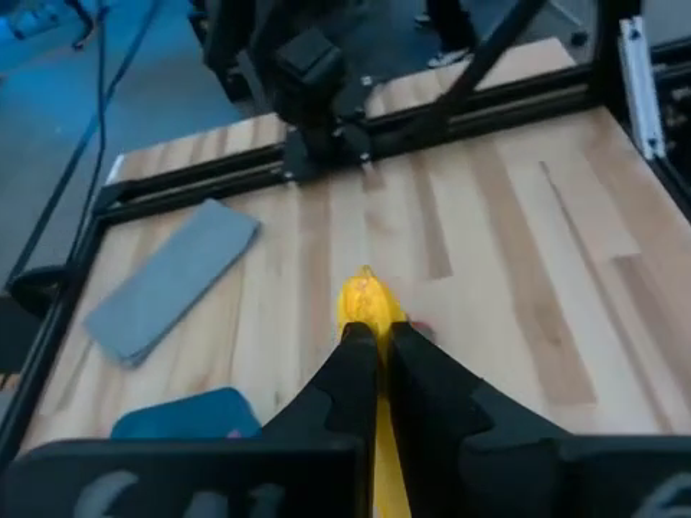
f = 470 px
I'd like the distance from the camera to the spot at column 657, row 252.

The depth is 44.8 centimeters.

How far do you reckon the flat grey lid located at column 166, row 281 is from the spot at column 649, row 229?

approx 54.8 centimeters

Quick one: depth of the flat grey lid located at column 166, row 281?

That's 58.9 centimeters.

How much distance separates the camera from the spot at column 268, row 323?

It's roughly 51.8 centimeters from the lens.

please estimate depth for the spot at column 649, row 229

It's roughly 46.6 centimeters from the lens.

Check whether the distance from the camera to the spot at column 451, row 125 exceeds 25 centimeters.

yes

What's the 3D distance the spot at column 451, row 125 to the spot at column 268, row 323?

I get 35.2 centimeters.

